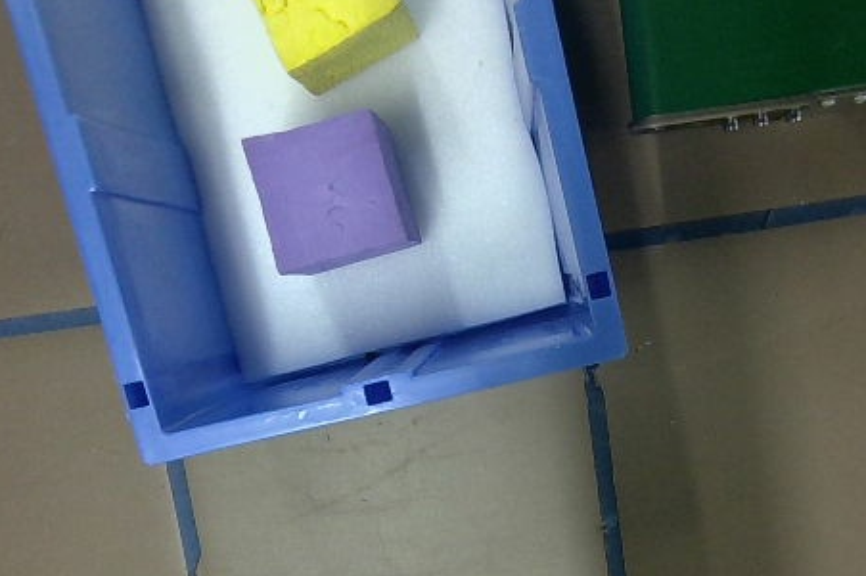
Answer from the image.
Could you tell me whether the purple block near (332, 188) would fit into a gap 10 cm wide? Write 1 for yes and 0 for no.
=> 1
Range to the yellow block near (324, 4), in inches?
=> 15 in
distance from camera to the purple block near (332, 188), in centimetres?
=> 38 cm
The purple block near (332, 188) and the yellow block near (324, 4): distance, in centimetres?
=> 8 cm
